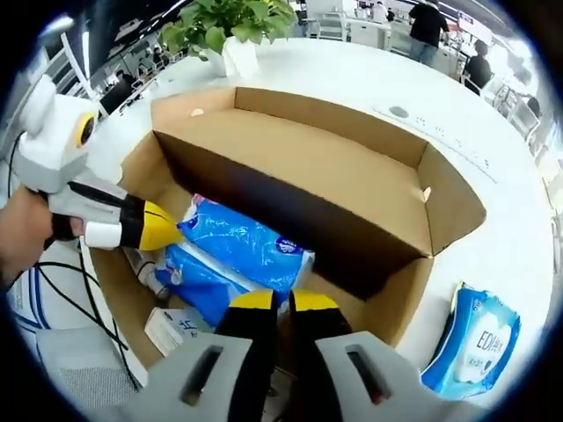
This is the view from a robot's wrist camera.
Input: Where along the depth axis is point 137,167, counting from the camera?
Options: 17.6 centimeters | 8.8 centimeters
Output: 17.6 centimeters
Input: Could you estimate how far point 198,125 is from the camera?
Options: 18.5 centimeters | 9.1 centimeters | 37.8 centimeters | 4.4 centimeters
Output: 18.5 centimeters
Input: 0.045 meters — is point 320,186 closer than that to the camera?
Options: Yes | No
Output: No
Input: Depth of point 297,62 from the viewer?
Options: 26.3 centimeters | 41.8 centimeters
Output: 41.8 centimeters
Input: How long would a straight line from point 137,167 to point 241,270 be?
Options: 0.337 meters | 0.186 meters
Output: 0.186 meters
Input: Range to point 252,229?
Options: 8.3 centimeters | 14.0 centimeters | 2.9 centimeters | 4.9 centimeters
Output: 14.0 centimeters
